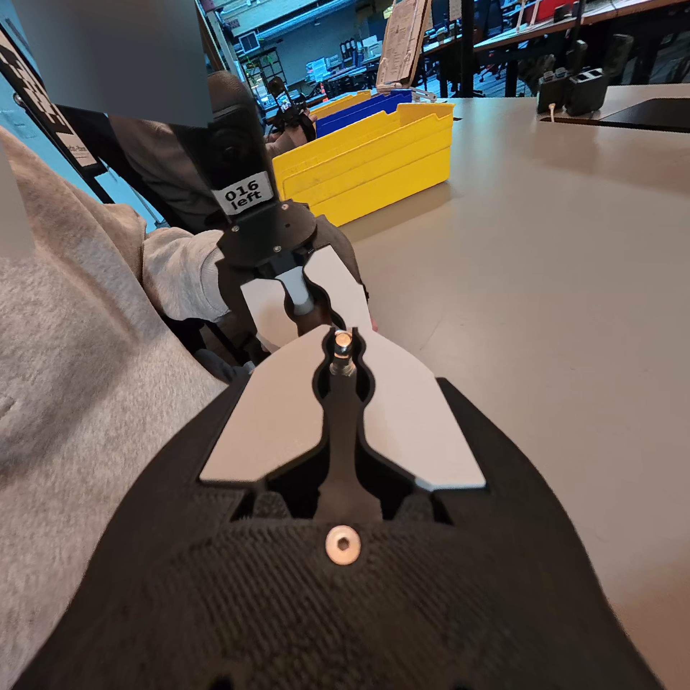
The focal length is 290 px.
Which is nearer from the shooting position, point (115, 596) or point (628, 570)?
point (115, 596)

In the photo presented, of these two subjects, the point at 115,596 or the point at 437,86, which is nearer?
the point at 115,596

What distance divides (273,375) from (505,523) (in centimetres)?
7.2

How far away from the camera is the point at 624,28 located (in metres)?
1.471

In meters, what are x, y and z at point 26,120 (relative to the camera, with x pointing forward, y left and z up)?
(2.724, 3.001, 2.112)

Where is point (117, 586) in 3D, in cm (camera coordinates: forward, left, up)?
(4.8, 3.8, -4.0)

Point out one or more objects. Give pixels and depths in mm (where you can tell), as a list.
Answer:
- blue bin (358, 110)
- bolt (343, 341): 136 mm

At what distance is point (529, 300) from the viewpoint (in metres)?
0.257

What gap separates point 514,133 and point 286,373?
735 mm

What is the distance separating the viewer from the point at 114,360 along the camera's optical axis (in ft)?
0.882

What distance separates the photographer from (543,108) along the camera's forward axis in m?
0.609

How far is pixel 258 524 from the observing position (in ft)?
0.174

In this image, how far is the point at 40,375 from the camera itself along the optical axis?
0.204 meters

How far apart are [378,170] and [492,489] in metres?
0.499

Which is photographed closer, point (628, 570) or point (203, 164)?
point (628, 570)

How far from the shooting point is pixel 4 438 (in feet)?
0.573

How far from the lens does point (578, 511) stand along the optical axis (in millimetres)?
148

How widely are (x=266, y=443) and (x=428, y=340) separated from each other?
21.2 centimetres
